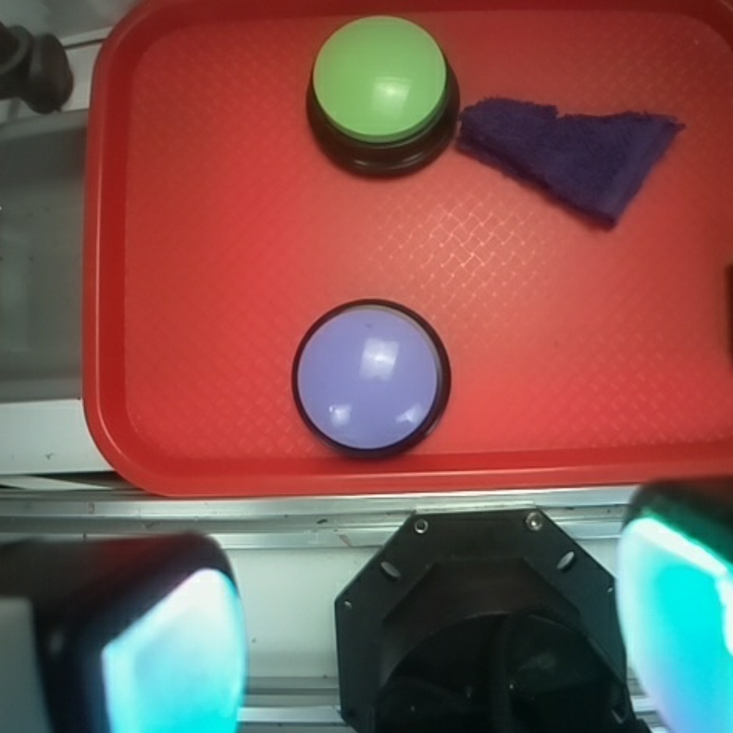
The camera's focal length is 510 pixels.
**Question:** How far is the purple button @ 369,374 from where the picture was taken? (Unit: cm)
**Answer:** 25.5 cm.

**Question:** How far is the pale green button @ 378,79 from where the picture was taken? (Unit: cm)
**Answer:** 26.1 cm.

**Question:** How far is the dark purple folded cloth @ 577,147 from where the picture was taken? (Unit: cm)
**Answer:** 28.1 cm.

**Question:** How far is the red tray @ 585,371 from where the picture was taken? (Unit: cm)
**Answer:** 29.2 cm.

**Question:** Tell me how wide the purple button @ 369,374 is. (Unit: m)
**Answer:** 0.077 m.

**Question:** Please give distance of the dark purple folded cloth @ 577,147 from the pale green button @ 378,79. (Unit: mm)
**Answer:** 114 mm.

